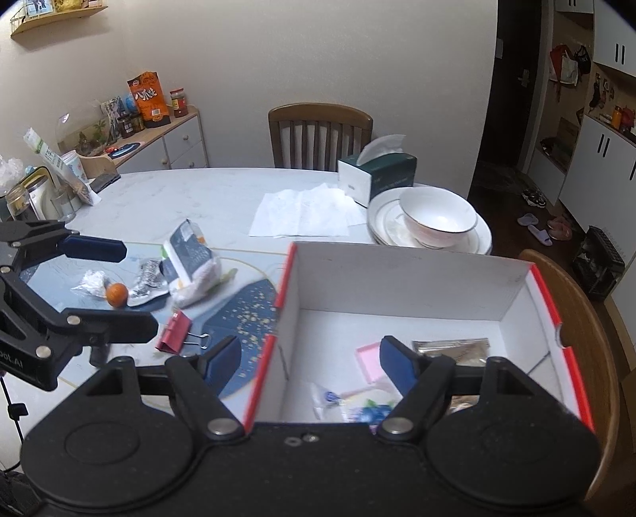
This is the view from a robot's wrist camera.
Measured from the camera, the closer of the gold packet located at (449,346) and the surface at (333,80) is the gold packet located at (449,346).
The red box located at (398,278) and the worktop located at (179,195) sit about 53 centimetres from each other.
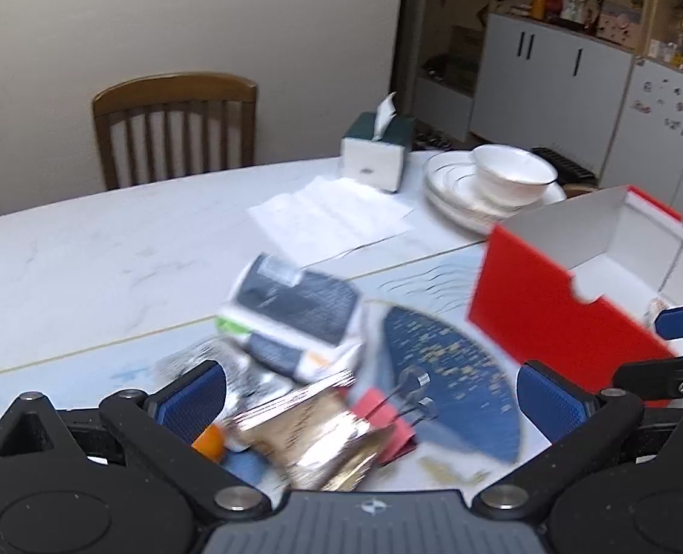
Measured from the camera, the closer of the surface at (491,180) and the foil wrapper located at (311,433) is the foil wrapper located at (311,433).
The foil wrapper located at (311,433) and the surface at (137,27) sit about 113 centimetres from each other.
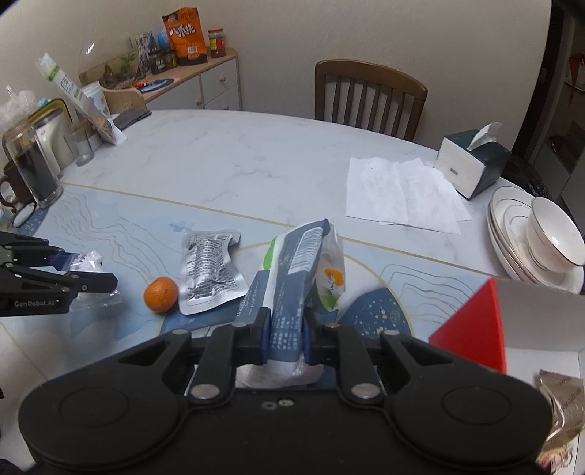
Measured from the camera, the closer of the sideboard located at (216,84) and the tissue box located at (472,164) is the tissue box.
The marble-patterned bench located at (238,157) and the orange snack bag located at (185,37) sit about 82 centimetres from each other.
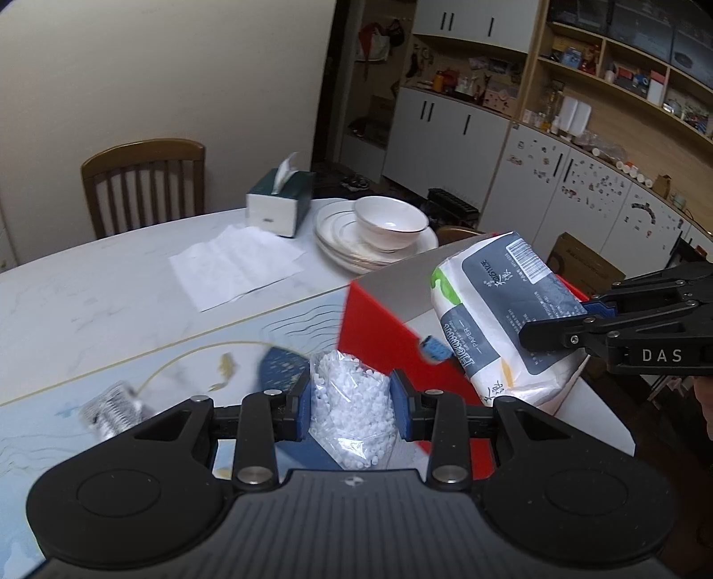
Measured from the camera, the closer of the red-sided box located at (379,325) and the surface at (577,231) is the red-sided box located at (379,325).
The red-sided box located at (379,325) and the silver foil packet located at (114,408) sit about 27 centimetres from each other.
